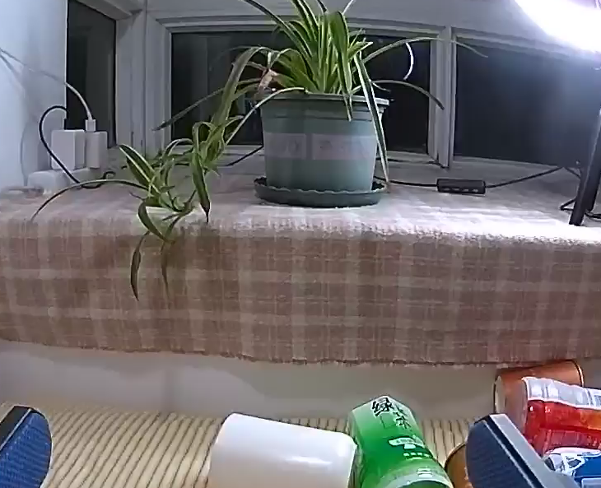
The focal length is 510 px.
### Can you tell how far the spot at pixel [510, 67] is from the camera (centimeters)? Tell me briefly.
115.4 cm, roughly.

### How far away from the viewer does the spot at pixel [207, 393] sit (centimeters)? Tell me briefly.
Estimated at 49.1 cm.

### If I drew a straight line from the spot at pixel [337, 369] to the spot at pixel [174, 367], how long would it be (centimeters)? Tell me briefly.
About 16.2 cm apart.

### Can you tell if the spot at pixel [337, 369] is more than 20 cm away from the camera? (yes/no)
yes

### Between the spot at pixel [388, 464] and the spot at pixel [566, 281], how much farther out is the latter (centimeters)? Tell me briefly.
Roughly 13.2 cm.

